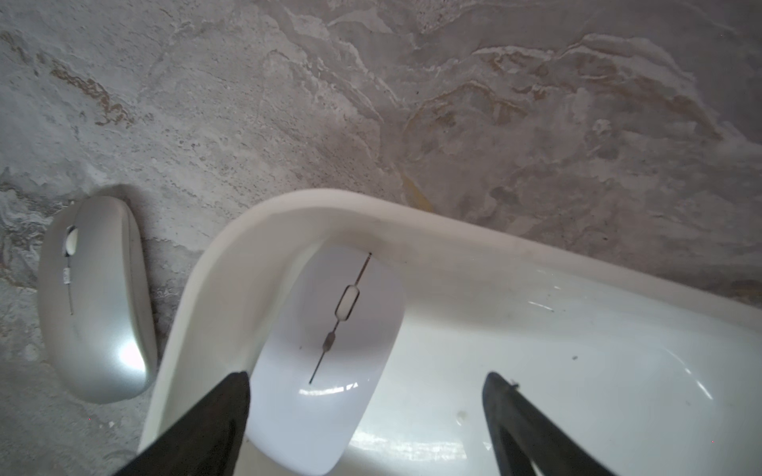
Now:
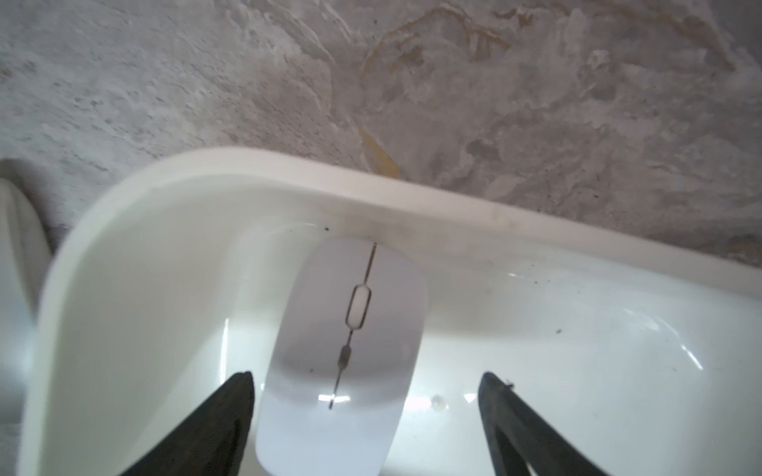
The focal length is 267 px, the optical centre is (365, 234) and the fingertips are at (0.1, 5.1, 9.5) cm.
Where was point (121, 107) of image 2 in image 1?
[213, 149]
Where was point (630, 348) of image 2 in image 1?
[644, 377]
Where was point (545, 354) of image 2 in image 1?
[563, 376]
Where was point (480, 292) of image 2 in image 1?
[500, 314]
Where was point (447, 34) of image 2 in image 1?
[475, 103]
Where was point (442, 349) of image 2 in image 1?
[466, 365]
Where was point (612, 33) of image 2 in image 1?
[612, 106]
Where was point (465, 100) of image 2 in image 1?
[489, 154]
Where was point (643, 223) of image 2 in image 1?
[649, 264]
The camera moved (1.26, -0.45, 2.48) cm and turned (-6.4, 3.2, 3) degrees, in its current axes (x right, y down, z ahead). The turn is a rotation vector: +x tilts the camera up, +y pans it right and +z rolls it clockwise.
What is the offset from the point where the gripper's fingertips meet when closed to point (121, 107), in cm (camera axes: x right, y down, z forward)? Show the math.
Same point in image 1: (213, 149)
Lens distortion: small
Corrected for the turn = (213, 149) rotated by (6.4, -3.2, -3) degrees = (180, 120)
Shift in x = 180 - 121 = 59 px
Pixels from centre = 180 - 365 = -185 px
Depth = (focal length · move right - pixels from centre · move ahead) / shift = (267 · 1.26 - (-185) · 2.48) / 59 = (336.42 - (-458.8)) / 59 = 795.22 / 59 = 13.5 cm
Right of the camera ≈ -12.4 cm
Down from the camera ≈ -6.0 cm
From the fingertips = (right, down, depth) - fingertips = (-12.4, -6.0, 13.5) - (0.1, 5.1, 9.5) = (-12.5, -11.1, 4.0) cm
Between the fingers? no
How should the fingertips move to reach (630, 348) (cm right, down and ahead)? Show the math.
Same point in image 1: (644, 377)
Lens distortion: small, but non-square pixels can throw off triangulation
Depth ≈ 12.4 cm
Right of the camera ≈ 12.4 cm
Down from the camera ≈ 4.9 cm
From the fingertips = (right, down, depth) - fingertips = (12.4, 4.9, 12.4) - (0.1, 5.1, 9.5) = (12.3, -0.2, 2.9) cm
Between the fingers? no
